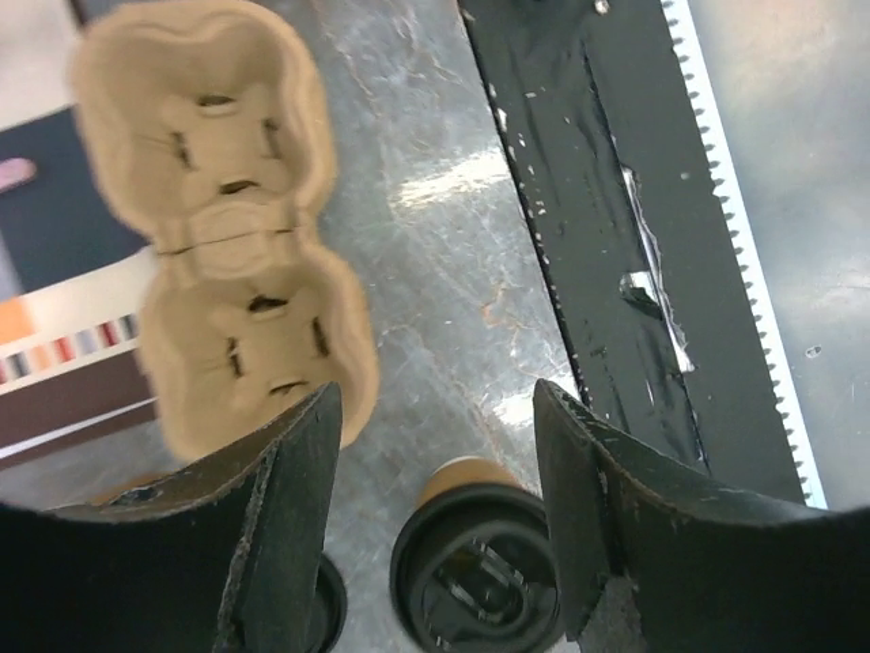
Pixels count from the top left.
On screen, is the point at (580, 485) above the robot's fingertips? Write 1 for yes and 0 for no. 0
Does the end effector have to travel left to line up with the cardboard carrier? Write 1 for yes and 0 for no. 1
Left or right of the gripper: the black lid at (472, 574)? right
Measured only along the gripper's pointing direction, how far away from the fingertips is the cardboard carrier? 181 mm
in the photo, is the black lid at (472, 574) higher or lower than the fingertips lower
